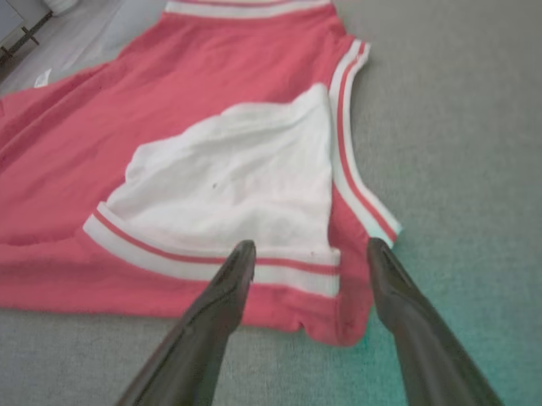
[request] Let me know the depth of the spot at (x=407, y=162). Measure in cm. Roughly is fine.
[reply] 14 cm
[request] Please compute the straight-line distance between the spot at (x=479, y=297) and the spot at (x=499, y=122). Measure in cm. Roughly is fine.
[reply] 9 cm
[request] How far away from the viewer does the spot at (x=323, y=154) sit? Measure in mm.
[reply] 152 mm
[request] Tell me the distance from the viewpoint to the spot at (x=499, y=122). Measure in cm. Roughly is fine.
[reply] 13 cm
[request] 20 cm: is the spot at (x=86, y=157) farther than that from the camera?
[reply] yes
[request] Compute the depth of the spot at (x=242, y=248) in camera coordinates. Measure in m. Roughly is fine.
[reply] 0.10 m
